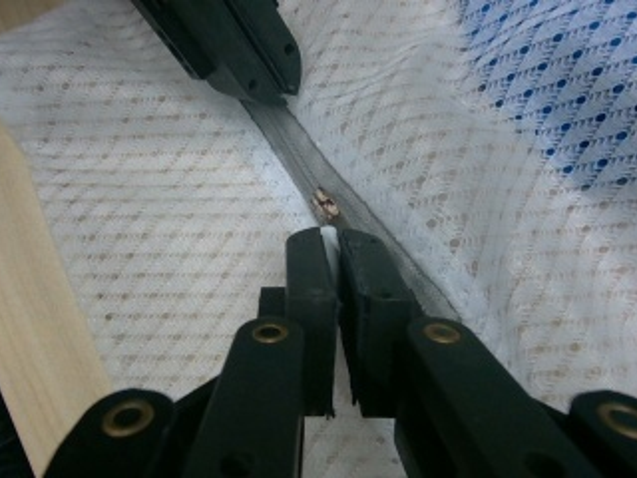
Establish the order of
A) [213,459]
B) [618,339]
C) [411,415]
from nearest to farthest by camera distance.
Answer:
[213,459] → [411,415] → [618,339]

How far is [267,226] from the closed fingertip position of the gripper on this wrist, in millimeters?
22

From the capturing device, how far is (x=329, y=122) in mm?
126

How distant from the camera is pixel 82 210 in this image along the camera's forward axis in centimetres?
12.7

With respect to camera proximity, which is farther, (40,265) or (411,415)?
(40,265)

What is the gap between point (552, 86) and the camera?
11.8 cm

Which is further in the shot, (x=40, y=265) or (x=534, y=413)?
(x=40, y=265)

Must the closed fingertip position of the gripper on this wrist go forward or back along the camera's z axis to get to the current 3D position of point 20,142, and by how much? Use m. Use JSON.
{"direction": "forward", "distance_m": 0.020}

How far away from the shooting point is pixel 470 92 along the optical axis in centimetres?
12.6

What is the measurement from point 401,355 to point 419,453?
14 millimetres

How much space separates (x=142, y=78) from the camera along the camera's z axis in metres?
0.14

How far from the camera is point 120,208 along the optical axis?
12.7 cm

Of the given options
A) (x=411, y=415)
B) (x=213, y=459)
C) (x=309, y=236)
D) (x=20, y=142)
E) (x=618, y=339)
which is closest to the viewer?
(x=213, y=459)

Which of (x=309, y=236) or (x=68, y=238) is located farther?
(x=68, y=238)

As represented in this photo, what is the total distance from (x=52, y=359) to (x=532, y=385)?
0.13 metres

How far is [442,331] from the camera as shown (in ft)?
0.23

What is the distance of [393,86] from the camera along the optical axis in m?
0.13

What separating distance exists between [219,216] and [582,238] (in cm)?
9.7

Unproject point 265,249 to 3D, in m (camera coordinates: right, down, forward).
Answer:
(-0.015, 0.003, 0.122)

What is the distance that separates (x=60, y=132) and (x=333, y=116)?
87 mm

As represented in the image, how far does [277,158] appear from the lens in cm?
12.7

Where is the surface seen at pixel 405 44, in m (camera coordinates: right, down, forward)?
(0.026, -0.058, 0.131)

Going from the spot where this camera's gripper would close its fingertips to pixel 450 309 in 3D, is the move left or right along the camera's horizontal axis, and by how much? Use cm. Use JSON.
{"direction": "right", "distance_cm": 2.8}

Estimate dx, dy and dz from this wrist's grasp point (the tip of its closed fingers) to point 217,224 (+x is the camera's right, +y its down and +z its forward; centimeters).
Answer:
(-3.2, -1.1, 1.2)

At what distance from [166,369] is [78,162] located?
70 millimetres

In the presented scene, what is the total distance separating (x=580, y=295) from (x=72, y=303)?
0.14 meters

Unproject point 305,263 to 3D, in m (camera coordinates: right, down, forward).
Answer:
(-0.003, 0.005, 0.080)
